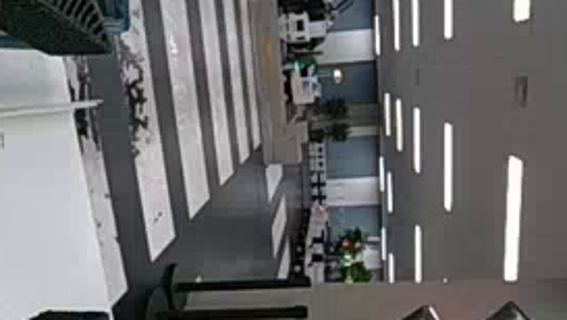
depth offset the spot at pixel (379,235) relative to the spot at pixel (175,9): 838 cm
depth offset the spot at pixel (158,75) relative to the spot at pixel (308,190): -889 cm
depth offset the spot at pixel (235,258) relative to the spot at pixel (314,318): 185 cm
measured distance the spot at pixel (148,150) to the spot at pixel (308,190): 930 cm
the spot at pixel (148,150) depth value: 263 cm
